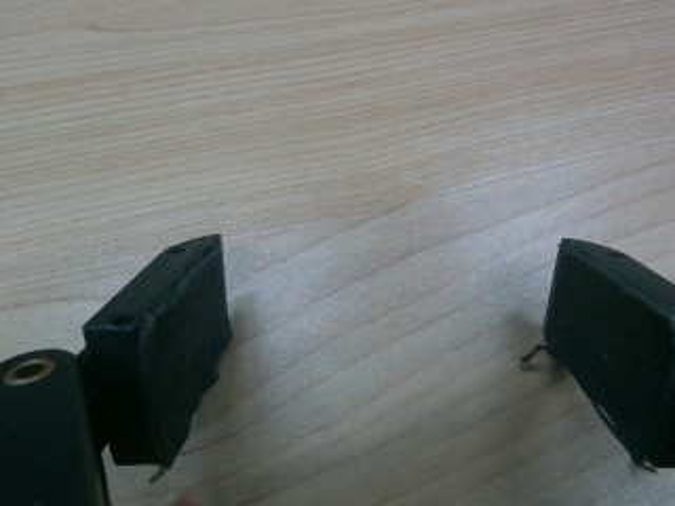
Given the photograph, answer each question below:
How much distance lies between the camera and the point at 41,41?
5.86 inches

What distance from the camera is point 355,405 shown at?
9.6 cm

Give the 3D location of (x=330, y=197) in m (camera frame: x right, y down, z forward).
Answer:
(-0.002, -0.015, 0.120)

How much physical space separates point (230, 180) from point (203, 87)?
3.7 centimetres

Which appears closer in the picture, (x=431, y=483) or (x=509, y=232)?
(x=431, y=483)

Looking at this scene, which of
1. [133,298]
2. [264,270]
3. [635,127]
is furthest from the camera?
[635,127]

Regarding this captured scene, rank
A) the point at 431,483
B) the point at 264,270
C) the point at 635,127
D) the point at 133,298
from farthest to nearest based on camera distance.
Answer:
1. the point at 635,127
2. the point at 264,270
3. the point at 431,483
4. the point at 133,298

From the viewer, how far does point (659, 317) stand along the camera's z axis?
6.5 cm

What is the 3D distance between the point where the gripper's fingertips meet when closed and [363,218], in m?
0.017

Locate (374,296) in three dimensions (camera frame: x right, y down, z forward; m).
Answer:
(0.009, 0.010, 0.107)

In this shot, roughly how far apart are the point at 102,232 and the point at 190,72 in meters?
0.059

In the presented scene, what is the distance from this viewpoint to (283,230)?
115mm

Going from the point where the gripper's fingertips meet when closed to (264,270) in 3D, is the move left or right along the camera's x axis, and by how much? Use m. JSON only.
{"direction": "left", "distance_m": 0.030}

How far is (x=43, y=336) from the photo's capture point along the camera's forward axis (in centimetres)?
10.3

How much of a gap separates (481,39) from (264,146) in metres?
0.082

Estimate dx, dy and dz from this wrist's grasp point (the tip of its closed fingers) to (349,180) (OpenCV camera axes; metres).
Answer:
(-0.009, -0.026, 0.010)

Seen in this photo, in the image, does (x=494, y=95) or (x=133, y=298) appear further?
(x=494, y=95)

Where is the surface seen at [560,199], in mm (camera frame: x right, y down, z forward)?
(59, -14, 119)

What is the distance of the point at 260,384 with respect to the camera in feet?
0.321

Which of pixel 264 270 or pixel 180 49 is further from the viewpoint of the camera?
pixel 180 49

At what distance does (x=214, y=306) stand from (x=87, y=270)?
0.048m

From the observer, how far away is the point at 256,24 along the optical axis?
15.2 centimetres

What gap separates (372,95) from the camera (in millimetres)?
137

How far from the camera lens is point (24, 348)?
0.102m

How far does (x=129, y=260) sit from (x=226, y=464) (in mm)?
54

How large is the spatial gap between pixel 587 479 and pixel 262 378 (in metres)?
0.069

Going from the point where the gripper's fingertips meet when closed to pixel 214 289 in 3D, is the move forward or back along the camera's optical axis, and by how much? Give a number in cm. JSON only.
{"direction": "back", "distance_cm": 3.0}
